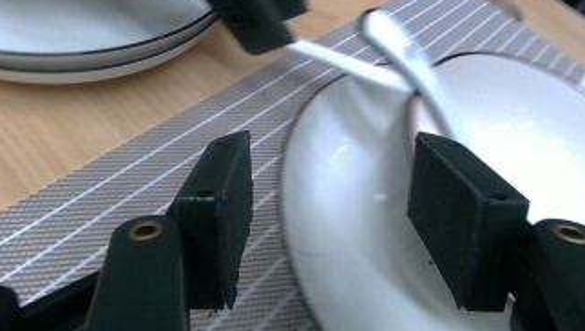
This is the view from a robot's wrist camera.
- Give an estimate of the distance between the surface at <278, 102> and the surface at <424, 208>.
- 14.1 cm
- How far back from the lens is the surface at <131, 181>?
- 17.3 cm
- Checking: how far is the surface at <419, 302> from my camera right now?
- 16.5 cm
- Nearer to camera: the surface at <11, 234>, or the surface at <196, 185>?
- The surface at <196, 185>
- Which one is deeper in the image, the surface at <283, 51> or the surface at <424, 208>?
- The surface at <283, 51>
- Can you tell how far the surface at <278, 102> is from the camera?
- 21.9 cm
